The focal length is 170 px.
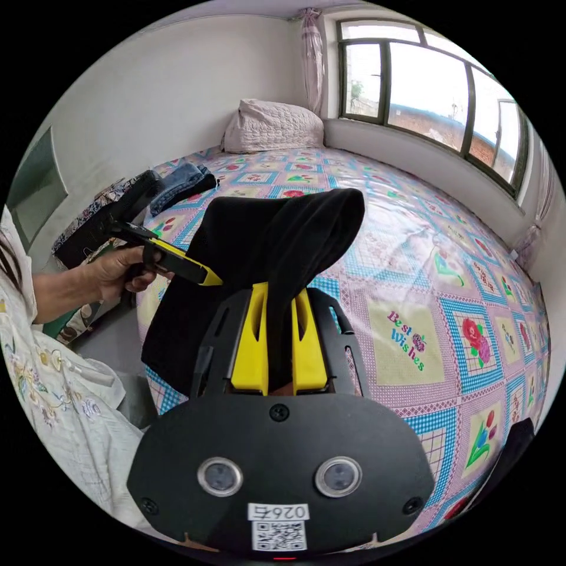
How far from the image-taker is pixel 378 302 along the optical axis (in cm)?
30.4

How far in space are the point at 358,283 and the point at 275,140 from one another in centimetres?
159.7

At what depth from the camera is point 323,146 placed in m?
1.361

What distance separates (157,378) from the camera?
0.743 feet

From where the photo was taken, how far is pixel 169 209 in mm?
606

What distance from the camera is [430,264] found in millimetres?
361

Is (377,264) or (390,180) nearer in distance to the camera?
(377,264)

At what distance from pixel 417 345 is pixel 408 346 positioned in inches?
0.95

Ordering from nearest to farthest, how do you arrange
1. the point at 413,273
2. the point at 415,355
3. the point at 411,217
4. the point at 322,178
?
the point at 415,355 < the point at 413,273 < the point at 411,217 < the point at 322,178

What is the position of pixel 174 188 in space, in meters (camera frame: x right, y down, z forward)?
(-0.506, -0.468, 0.601)

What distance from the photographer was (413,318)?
0.276 meters

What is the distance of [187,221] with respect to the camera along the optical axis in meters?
0.519

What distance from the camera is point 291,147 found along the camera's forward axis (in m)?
1.267

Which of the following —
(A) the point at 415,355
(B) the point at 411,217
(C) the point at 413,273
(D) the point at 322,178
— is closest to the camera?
(A) the point at 415,355

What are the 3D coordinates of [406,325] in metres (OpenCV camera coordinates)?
(0.244, 0.072, 0.268)

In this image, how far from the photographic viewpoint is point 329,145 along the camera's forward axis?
1376mm

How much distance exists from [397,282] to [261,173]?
33.52 inches

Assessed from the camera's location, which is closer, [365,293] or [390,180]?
[365,293]

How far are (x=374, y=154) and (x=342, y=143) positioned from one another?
1.171 feet

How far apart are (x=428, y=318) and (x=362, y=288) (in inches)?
6.68

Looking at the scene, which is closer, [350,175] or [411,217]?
[411,217]

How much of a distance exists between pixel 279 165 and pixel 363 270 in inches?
35.23

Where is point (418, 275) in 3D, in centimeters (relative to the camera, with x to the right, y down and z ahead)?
(34.9, -3.4, 34.0)
